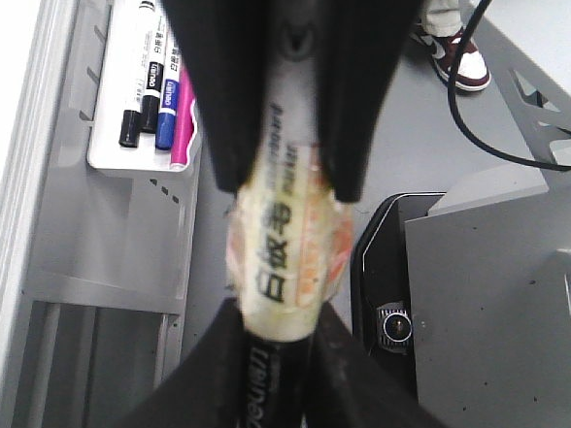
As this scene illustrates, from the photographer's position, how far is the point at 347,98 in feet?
0.241

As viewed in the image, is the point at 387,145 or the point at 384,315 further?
the point at 387,145

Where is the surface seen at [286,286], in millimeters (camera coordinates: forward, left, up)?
(96, 0, -14)

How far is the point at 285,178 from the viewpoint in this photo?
0.085m

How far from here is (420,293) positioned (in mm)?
806

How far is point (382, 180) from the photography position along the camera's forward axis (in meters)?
1.098

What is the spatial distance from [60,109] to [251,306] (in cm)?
21.7

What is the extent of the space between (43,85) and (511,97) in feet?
1.218

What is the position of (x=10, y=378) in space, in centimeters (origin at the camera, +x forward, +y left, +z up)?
(23.4, 13.3, -7.9)

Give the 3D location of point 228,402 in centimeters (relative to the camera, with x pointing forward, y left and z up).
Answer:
(7.4, 0.9, -2.9)

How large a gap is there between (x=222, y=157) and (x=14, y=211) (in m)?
0.201

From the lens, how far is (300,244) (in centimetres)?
9.0

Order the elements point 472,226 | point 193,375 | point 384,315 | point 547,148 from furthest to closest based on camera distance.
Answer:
point 384,315 → point 472,226 → point 547,148 → point 193,375

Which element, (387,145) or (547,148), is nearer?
(547,148)

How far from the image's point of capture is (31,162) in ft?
0.822

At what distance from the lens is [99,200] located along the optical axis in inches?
16.32

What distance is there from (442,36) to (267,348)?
3.570 ft

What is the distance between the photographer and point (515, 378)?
559mm

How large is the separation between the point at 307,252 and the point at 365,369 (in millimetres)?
23

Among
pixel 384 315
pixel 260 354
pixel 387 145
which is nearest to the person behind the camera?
pixel 260 354

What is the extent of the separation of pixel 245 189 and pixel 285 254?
0.015 meters

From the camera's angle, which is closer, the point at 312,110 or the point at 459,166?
the point at 312,110

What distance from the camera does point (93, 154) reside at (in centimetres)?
39.3
